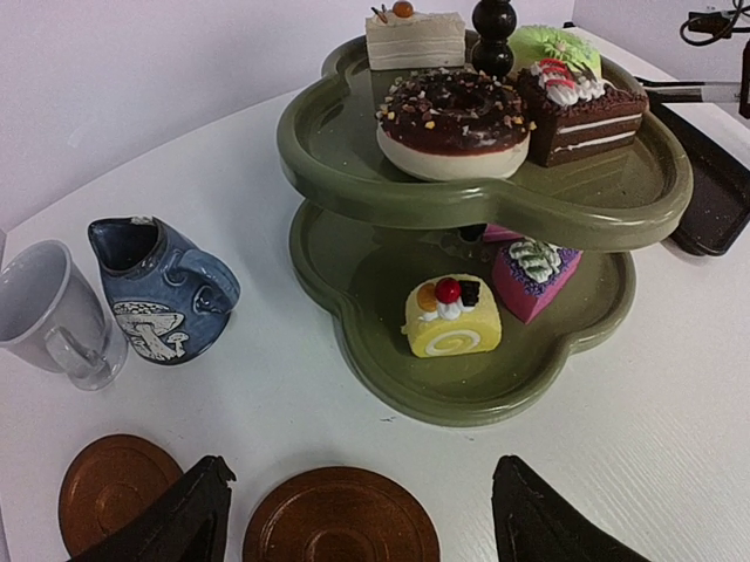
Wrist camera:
If the gripper were directly over the chocolate slice @ (580, 111) but should be over the chocolate doughnut @ (454, 117), which way should it shift to correct the error, right or left?
Left.
When passing the chocolate slice @ (580, 111) over to the chocolate doughnut @ (454, 117), does the object travel rightward in the photo?
No.
Rebuilding this photo as paper cutout layers, should the yellow roll @ (451, 316) be placed in front of the chocolate slice @ (580, 111)?
No.
A caption banner slides in from one edge of the photo. From which edge, bottom or top, must it come to cover the chocolate doughnut @ (454, 117) before the pink cake @ (536, 275)?
Top.
Suppose a sound pulse were emitted from the camera. Which would it hit sooner, the chocolate doughnut @ (454, 117) or the yellow roll @ (451, 316)?
The chocolate doughnut.
Would you agree or disagree that, from the camera's view, the pink cake @ (536, 275) is not on the gripper's right?
Disagree.
